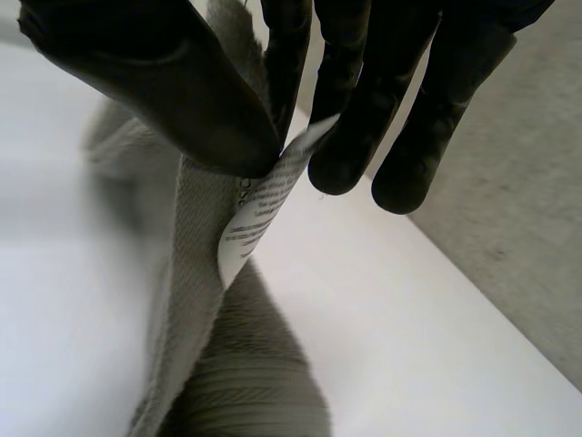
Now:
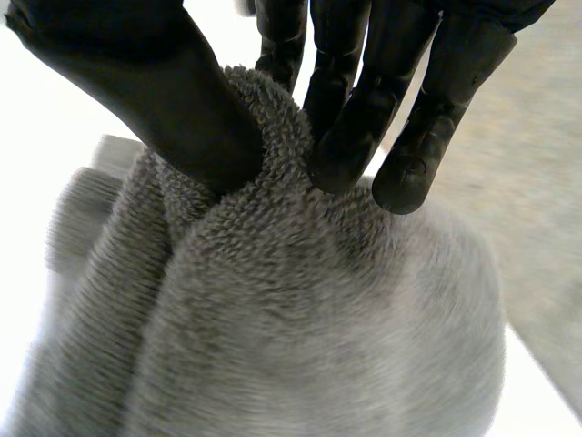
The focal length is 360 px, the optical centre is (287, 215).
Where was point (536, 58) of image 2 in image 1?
out of view
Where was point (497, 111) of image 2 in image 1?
out of view
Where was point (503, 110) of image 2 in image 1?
out of view
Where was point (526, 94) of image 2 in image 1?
out of view
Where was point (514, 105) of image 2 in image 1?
out of view
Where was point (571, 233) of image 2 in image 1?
out of view
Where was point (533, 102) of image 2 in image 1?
out of view
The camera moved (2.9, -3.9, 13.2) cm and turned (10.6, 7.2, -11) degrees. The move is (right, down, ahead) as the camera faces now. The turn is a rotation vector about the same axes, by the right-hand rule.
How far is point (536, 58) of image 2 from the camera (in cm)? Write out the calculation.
Match in image 1: out of view, so can't triangulate
Depth ≈ 57.2 cm
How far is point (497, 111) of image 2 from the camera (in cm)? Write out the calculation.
Match in image 1: out of view, so can't triangulate
Depth ≈ 58.8 cm
